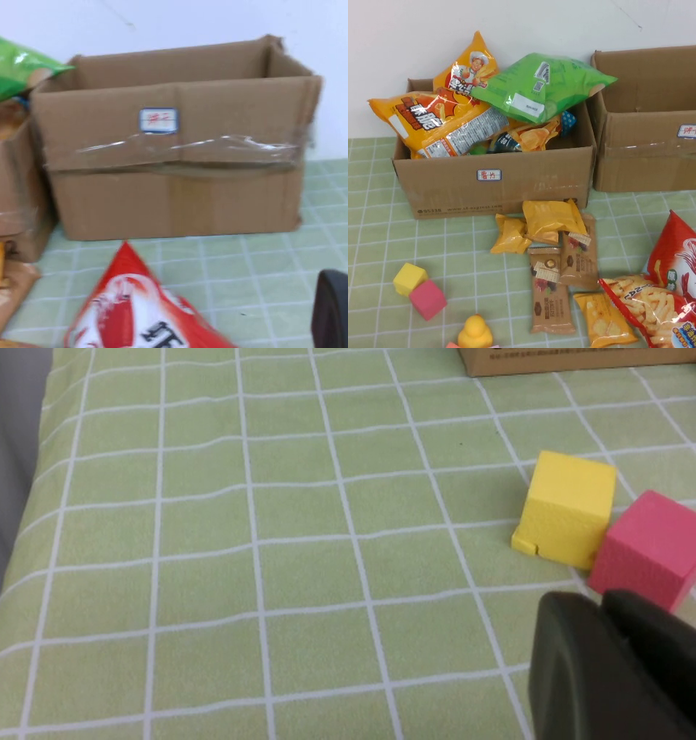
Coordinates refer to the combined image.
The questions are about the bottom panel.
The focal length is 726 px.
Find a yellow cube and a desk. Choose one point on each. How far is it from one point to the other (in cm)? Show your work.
Yellow cube: pixel (566, 506), depth ~ 33.7 cm
Desk: pixel (227, 525), depth ~ 38.1 cm
Gap in the image plane ~ 16.2 cm
Depth gap = 38.1 - 33.7 = 4.4 cm
Distance = sqrt(gap in the image plane**2 + depth gap**2) = sqrt(16.2**2 + 4.4**2) = 16.8 cm
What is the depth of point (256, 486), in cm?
40.3
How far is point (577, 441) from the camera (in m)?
0.423
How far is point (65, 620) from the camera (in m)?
0.340
